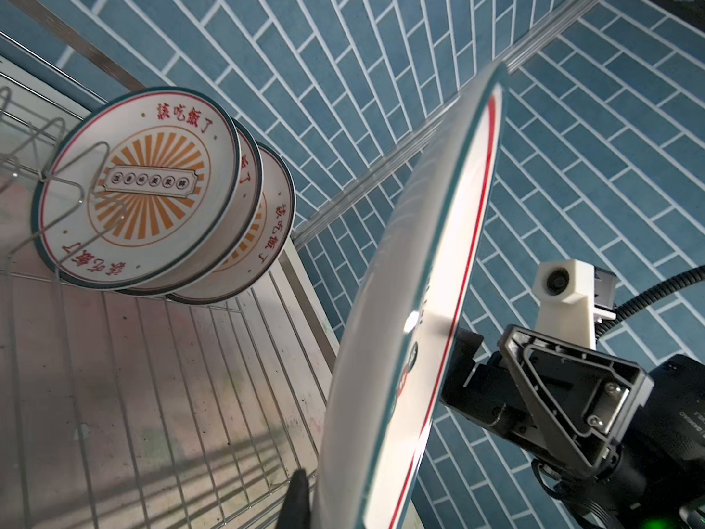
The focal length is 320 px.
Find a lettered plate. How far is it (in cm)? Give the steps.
Location: (247, 263)
Opposite edges: (206, 303), (287, 168)
Span in the image = sqrt((287 - 206)**2 + (303 - 168)**2) = 157 px
True span ~ 15.4 cm
Depth = focal length * true span / span in the image = 320 * 15.4 / 157 = 31.4 cm
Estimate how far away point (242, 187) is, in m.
0.289
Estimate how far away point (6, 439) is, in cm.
19.4
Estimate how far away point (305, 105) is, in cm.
59.7
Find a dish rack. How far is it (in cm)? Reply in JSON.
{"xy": [99, 423], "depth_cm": 24.0}
